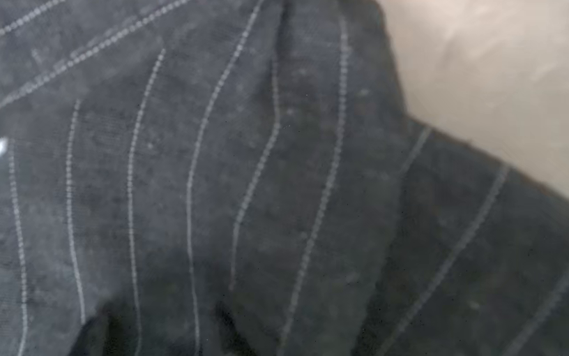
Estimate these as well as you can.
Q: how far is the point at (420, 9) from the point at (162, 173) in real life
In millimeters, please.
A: ~60 millimeters
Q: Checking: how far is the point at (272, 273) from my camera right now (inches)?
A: ~3.7 inches
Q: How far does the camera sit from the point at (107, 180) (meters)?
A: ~0.096 meters
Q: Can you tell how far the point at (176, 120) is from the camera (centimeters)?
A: ~9.5 centimeters
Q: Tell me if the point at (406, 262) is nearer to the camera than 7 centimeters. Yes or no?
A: No
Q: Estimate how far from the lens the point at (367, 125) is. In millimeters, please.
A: ~96 millimeters
